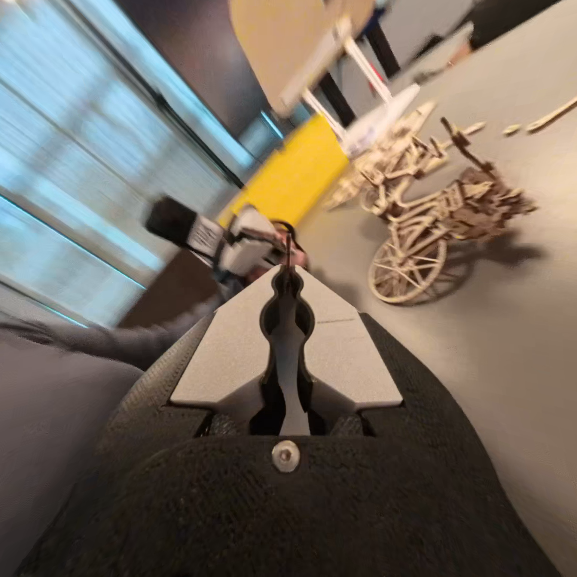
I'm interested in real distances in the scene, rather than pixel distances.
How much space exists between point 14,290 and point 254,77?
2.952m

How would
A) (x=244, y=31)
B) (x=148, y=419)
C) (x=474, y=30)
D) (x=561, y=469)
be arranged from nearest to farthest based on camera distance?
1. (x=148, y=419)
2. (x=561, y=469)
3. (x=474, y=30)
4. (x=244, y=31)

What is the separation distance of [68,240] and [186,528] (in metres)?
3.242

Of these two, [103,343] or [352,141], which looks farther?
[352,141]

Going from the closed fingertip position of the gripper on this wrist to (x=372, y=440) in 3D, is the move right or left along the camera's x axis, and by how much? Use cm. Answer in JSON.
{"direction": "right", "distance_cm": 1.9}

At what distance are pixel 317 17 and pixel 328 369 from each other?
60.1cm

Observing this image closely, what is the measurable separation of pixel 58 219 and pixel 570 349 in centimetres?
330.0

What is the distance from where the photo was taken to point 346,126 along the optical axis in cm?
153.4

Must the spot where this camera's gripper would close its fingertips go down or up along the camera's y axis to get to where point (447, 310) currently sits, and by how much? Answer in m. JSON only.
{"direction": "down", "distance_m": 0.028}

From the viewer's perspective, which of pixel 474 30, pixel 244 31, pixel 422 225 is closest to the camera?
pixel 422 225

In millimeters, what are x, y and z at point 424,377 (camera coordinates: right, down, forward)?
(40, 26, 71)

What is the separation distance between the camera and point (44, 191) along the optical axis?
7.357ft

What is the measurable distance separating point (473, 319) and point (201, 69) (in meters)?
1.579

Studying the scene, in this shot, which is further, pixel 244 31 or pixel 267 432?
pixel 244 31

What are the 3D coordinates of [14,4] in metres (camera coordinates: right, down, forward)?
(-2.094, -2.172, 1.849)

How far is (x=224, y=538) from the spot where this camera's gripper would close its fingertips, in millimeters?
126

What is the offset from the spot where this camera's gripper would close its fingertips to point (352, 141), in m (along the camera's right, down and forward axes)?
(0.147, -0.323, 0.401)

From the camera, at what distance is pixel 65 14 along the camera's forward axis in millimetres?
1958

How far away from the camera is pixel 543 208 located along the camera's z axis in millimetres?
150

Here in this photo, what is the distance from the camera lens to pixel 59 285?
2482 millimetres

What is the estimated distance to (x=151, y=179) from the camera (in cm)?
246.3

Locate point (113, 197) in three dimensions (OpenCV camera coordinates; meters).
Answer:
(-1.744, -0.901, 2.408)

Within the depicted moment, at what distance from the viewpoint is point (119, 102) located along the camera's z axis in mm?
2221

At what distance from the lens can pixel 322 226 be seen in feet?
1.288

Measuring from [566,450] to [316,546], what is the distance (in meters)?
0.109

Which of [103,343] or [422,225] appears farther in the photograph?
[103,343]

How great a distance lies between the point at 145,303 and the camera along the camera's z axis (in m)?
2.628
